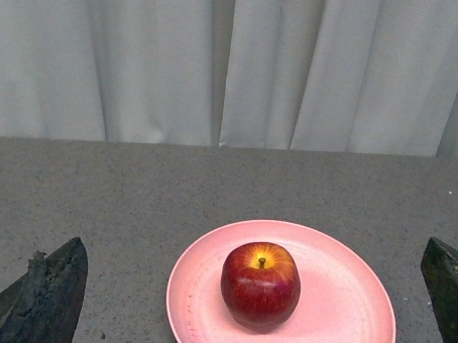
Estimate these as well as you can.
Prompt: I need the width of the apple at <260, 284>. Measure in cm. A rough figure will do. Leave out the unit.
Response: 7

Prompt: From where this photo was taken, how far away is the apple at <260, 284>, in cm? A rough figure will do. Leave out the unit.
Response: 36

